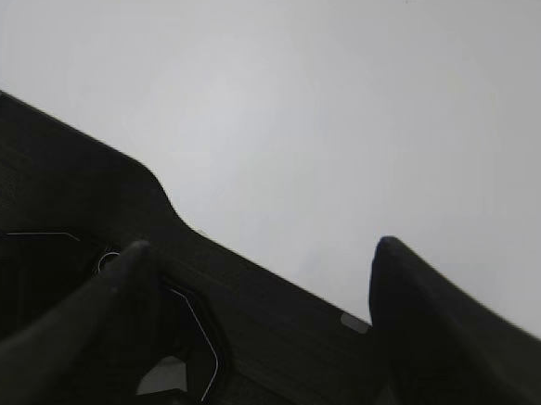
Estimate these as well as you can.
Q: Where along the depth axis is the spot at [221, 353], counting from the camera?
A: 89.1 cm
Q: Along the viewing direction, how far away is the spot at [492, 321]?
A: 8.2 cm
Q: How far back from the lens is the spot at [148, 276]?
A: 11.1 cm
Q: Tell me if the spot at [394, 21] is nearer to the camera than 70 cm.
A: Yes
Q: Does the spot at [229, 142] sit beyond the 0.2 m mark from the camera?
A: Yes
